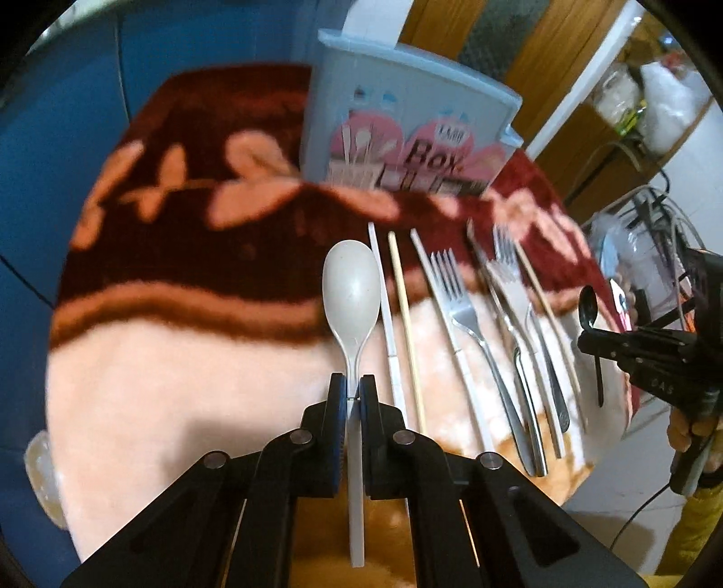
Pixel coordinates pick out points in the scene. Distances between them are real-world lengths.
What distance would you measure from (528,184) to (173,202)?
1.355 ft

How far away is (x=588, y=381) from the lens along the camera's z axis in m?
0.186

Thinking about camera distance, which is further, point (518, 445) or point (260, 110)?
point (260, 110)

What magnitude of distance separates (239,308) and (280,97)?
0.266m

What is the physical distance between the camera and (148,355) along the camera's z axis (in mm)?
117

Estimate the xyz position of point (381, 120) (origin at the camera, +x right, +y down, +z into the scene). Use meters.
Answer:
(0.017, -0.125, 0.153)

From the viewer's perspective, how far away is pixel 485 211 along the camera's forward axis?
0.234 m

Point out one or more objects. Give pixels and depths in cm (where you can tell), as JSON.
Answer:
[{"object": "blue cabinet", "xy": [54, 113]}, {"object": "white plastic spoon", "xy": [351, 294], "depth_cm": 12.8}, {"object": "light blue utensil box", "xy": [407, 131], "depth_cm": 16.4}]

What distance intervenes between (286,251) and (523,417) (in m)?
0.190

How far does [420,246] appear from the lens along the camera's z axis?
0.182m

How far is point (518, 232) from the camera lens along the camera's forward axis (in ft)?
0.775

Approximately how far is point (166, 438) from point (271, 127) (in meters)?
0.260

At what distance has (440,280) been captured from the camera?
0.589ft

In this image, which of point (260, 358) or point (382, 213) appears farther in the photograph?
point (382, 213)

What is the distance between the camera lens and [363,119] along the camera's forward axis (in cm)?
15.1

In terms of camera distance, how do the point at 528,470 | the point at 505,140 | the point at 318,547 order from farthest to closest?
1. the point at 505,140
2. the point at 528,470
3. the point at 318,547

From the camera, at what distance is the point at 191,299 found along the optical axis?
0.443 feet

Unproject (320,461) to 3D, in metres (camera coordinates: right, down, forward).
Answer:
(-0.010, 0.045, 0.073)
